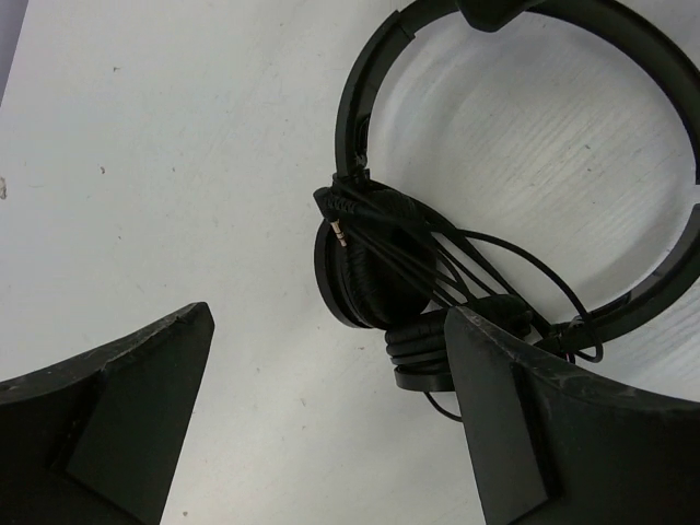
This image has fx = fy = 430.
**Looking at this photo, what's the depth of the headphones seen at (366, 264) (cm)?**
20.3 centimetres

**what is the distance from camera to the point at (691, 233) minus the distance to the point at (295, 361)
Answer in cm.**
-14.0 centimetres

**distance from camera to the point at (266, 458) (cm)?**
33.2 centimetres

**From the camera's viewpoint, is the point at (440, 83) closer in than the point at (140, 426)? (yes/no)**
no

